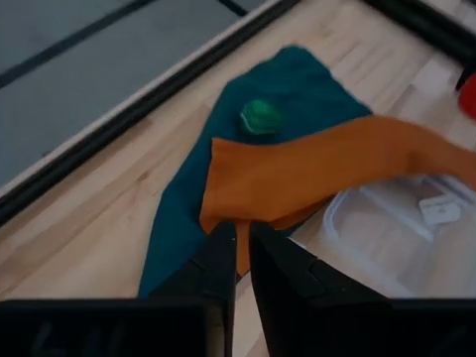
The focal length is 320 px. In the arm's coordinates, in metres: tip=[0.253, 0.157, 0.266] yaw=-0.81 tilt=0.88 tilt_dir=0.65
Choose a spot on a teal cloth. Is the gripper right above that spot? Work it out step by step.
Teal cloth: pixel (289, 80)
Going straight down, the gripper lands at: (189, 324)
Offset right in the picture ≈ 0.142 m
Offset up in the picture ≈ 0.351 m
Picture right, in the arm's axes = (cos(yaw), sin(yaw)) = (cos(-0.81), sin(-0.81)) = (0.689, -0.724)
Picture up, in the arm's axes = (-sin(yaw), cos(yaw)) = (0.724, 0.689)
Move = offset right * picture right + offset up * picture up = 0.142 * (0.689, -0.724) + 0.351 * (0.724, 0.689) = (0.352, 0.139) m
New position = tip + move = (0.253, 0.157) + (0.352, 0.139) = (0.605, 0.296) m
Length of the move = sqrt(0.352^2 + 0.139^2) = 0.378 m
Lined up (within 0.02 m)? 0.378 >= 0.02, so no
